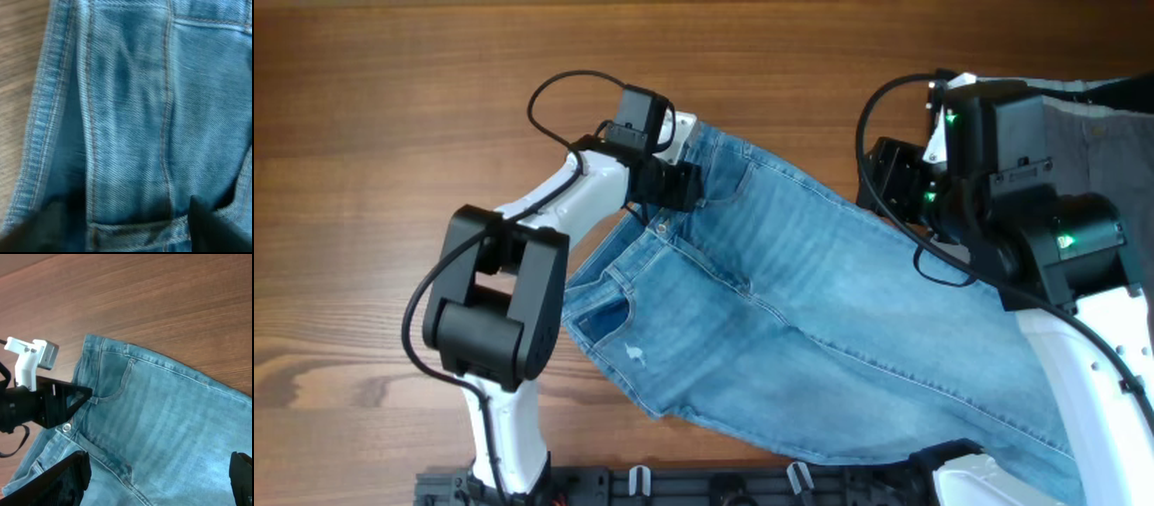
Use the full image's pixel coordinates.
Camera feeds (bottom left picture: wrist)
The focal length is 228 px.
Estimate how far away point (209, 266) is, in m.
0.42
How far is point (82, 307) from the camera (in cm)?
48.3
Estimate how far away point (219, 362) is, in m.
0.38
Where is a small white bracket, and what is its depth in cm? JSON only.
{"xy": [29, 360], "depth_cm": 32.0}
